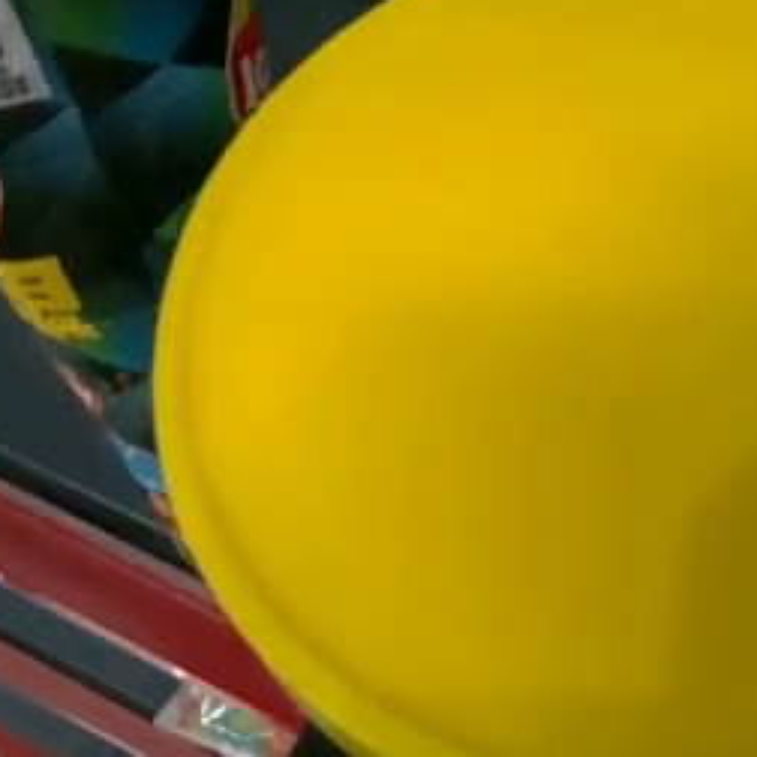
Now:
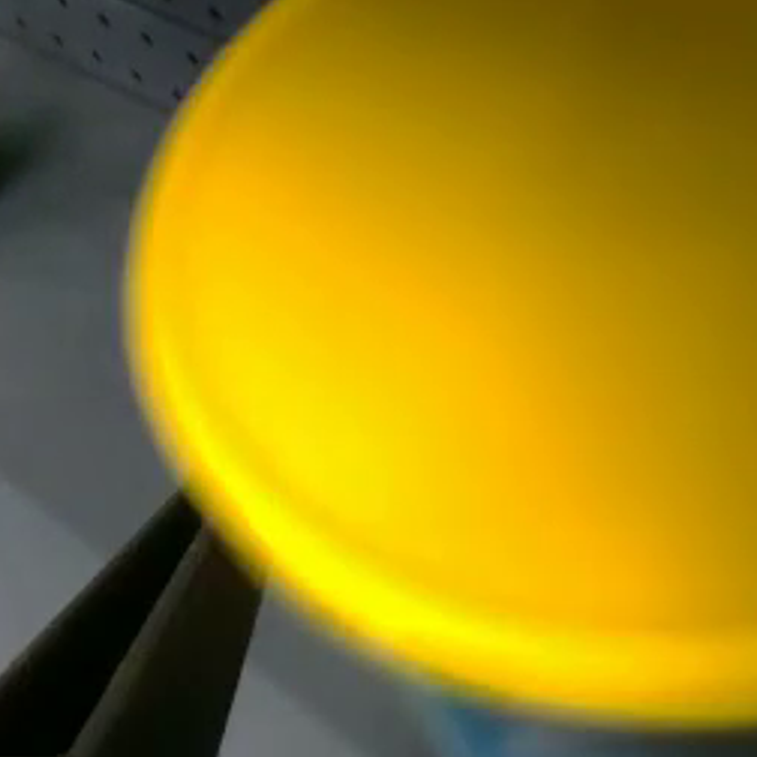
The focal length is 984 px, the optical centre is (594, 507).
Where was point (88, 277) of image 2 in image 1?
hidden
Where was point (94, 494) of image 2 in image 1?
hidden
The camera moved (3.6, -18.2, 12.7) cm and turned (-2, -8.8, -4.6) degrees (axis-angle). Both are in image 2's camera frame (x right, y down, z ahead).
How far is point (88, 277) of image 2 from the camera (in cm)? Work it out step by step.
Match in image 1: hidden, so can't triangulate
Depth ≈ 36.2 cm
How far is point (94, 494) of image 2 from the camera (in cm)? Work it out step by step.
Match in image 1: hidden, so can't triangulate
Depth ≈ 31.1 cm
